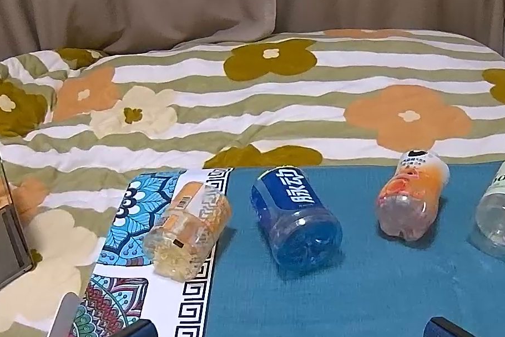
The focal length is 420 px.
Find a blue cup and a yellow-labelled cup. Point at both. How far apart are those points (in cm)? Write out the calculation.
Blue cup: at (296, 218), depth ~ 35.0 cm
Yellow-labelled cup: at (188, 232), depth ~ 35.9 cm
Gap in the image plane ~ 9.6 cm
Depth gap = 35.9 - 35.0 = 0.9 cm
Total distance = sqrt(gap in the image plane**2 + depth gap**2) = sqrt(9.6**2 + 0.9**2) = 9.6 cm
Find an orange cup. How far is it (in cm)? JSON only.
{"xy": [413, 196], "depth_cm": 36.8}
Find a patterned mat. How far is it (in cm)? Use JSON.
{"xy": [144, 282], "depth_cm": 38.7}
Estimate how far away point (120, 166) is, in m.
0.848
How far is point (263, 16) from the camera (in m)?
1.208
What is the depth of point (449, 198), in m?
0.441
